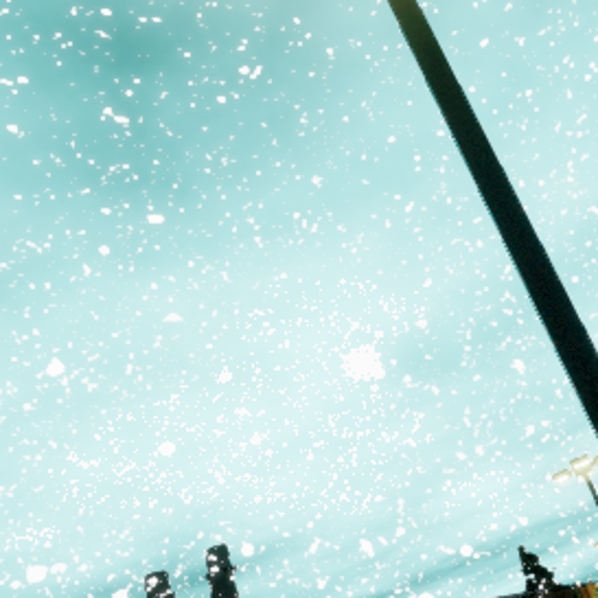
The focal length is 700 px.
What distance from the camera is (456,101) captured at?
440 cm

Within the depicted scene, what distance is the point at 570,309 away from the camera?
3.43m

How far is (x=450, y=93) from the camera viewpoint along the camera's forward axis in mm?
4458

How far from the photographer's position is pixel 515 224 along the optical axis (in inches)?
150

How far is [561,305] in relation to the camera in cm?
346

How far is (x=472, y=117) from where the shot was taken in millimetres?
4290

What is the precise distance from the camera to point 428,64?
15.3 ft
